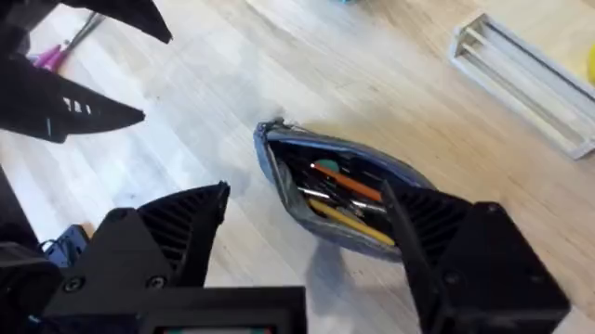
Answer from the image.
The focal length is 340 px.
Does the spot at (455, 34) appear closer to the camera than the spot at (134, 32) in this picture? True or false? true
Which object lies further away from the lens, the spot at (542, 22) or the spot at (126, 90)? spot at (126, 90)
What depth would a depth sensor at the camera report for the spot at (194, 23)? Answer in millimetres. 579
